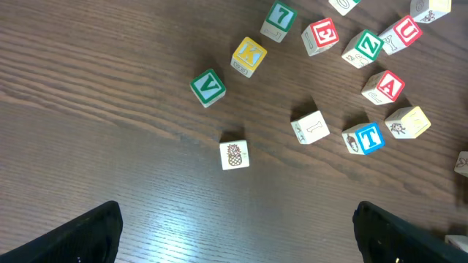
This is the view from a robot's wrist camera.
### Is the white picture cube @ <309, 126> within a radius of 9.9 centimetres around the gripper fingertips?
No

### Tell me if the red-faced cube @ <320, 37> is further right than the fingers.
Yes

### Vertical offset of the red-faced cube @ <320, 37> w.r.t. gripper axis, gripper frame. Give it in cm. A rough figure will do. Reply in plain English.
The TCP, moving up or down in the tool frame to center on the red-faced cube @ <320, 37>, needs to go 5 centimetres up.

### how far ahead along the gripper direction is the yellow-faced cube @ <249, 55>
Give it in cm. A rough figure will do. Reply in plain English.
Along where the gripper points, the separation between its tips and the yellow-faced cube @ <249, 55> is 21 centimetres.

### Please estimate how far the red-faced cube @ <320, 37> lies ahead of the gripper tips along its pointing axis. Give it in cm. A rough figure will do. Reply in plain English.
The fingertips would draw level with the red-faced cube @ <320, 37> after a forward move of 23 centimetres.

